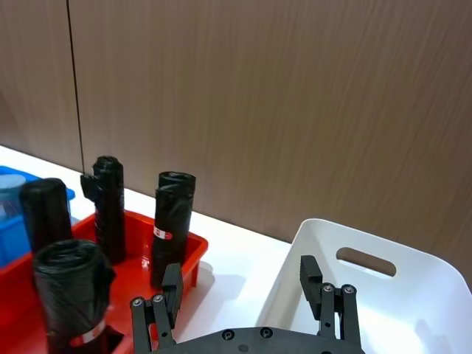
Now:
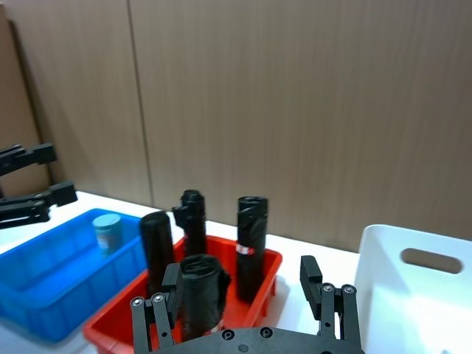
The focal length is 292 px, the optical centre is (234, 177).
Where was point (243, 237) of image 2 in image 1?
[160, 219]
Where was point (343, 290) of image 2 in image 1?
on the gripper
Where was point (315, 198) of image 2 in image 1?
[259, 181]
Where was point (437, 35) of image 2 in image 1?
[411, 12]
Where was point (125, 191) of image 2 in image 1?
[52, 151]
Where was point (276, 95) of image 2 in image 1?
[228, 59]
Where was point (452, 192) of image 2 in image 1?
[399, 192]
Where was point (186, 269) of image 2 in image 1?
[52, 257]
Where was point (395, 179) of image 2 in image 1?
[344, 171]
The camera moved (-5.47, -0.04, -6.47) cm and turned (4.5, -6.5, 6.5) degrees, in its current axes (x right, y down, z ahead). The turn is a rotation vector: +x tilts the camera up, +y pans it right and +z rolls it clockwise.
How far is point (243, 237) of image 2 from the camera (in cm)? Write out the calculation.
Match in image 1: (160, 219)
Lens distortion: small
With the camera's turn undone = (160, 219) rotated by (-4.5, 6.5, -6.5) degrees = (200, 248)
Disparity in x = 200 − 243 = -43 px
Pixels from centre = 200 − 234 = -34 px
Depth = (focal length × move right − pixels from centre × move ahead) ÷ disparity = (292 × (-5.47) − (-34) × (-6.47)) ÷ (-43) = (-1597.24 − 219.98) ÷ (-43) = -1817.22 ÷ (-43) = 42.3 cm
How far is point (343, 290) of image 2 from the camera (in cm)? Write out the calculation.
Match in image 1: it moves with the camera, so can't triangulate
Depth ≈ 13.5 cm
